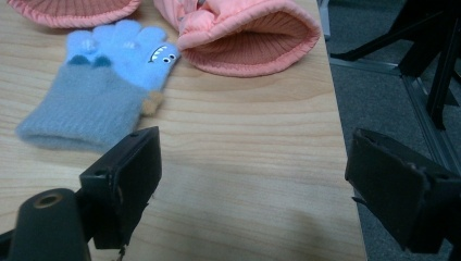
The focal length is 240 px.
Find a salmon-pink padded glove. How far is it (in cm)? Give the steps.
Position in the image: (245, 37)
Opposite edges: (178, 38), (318, 38)
Span in pixels = 318 - 178 = 140 px
Real span ≈ 9.7 cm
Depth = focal length × real span / span in pixels = 240 × 9.7 / 140 = 16.6 cm
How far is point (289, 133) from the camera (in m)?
0.15
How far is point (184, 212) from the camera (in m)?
0.11
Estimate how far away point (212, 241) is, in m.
0.11
